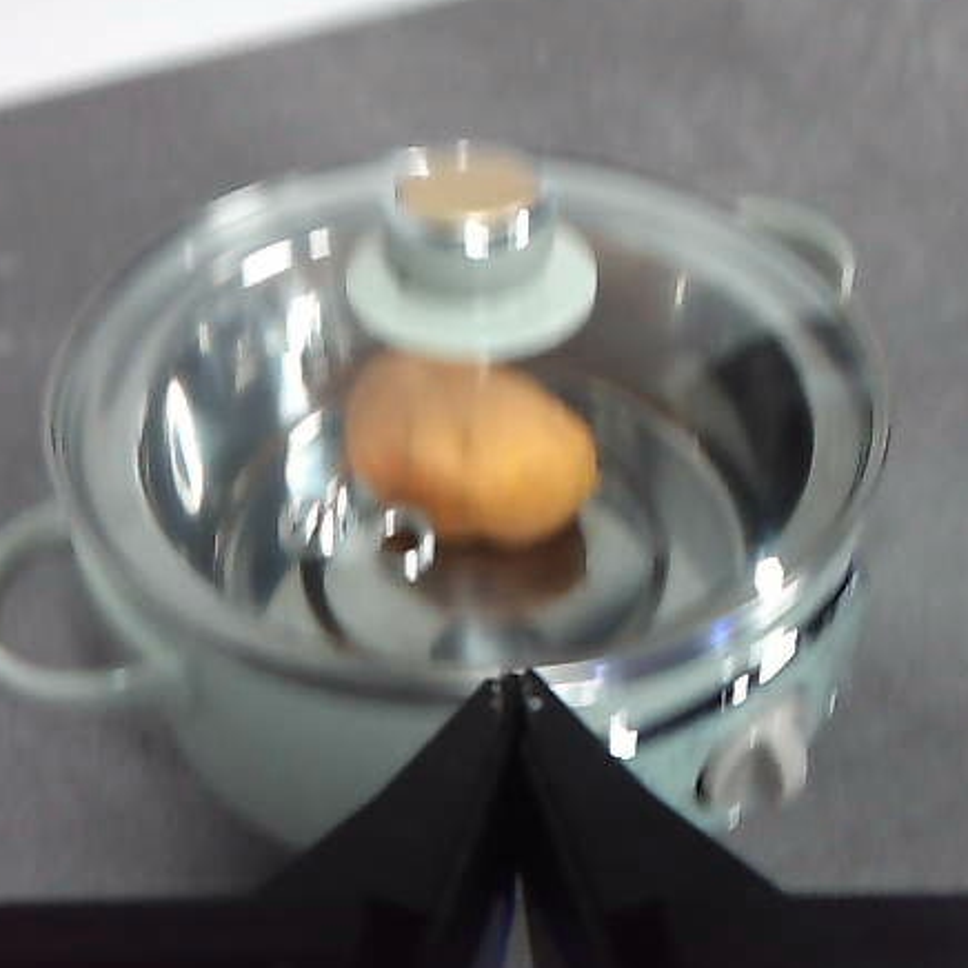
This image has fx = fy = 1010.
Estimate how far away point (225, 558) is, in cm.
31.9
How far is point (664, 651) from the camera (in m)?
0.242
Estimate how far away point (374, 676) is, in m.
0.235
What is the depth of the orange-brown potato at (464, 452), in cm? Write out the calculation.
True span ≈ 9.0 cm
Edge pixels: (345, 436), (598, 470)
Apparent span = √((598 − 345)² + (470 − 436)²) = 255 px
Distance from the camera = focal length × true span / apparent span = 1010 × 9.0 / 255 = 35.6 cm
